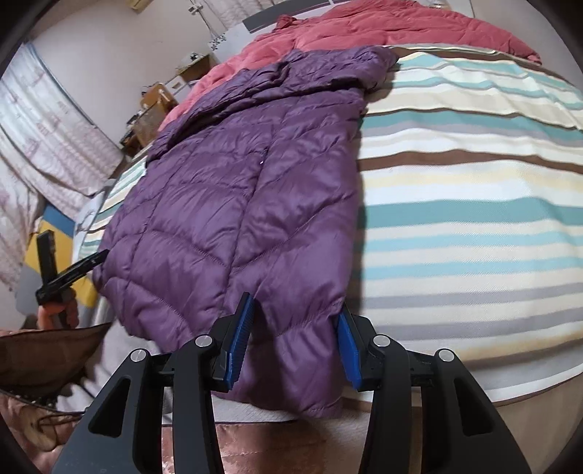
Comparing the spot at (271, 89) and the spot at (261, 364), the smaller distance from the camera belongs to the spot at (261, 364).
In this image, the depth of the spot at (131, 285) is roughly 18.1 cm.
distance from the spot at (261, 364) to the spot at (458, 191) is roughly 16.0 cm
The distance from the camera to the spot at (458, 191) is 11.6 cm.
The z-distance from the camera to the spot at (328, 182) is 14.0 cm.
The depth of the spot at (360, 253) is 13.0 cm.
Looking through the camera, the spot at (231, 303) is about 12.5 cm away.
